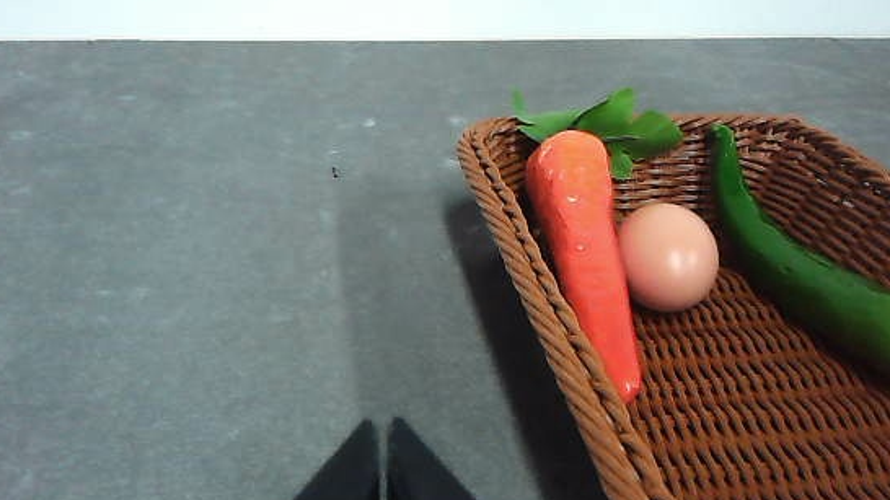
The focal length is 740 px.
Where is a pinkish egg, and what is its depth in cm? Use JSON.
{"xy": [669, 256], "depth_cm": 31.4}
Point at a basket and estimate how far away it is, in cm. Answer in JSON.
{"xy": [763, 425], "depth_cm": 27.7}
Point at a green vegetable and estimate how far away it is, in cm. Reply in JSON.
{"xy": [796, 269], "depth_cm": 32.7}
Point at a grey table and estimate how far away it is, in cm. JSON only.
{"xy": [96, 293], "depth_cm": 35.7}
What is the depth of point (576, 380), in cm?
22.0
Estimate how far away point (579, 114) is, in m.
0.383
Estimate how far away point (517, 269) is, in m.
0.270
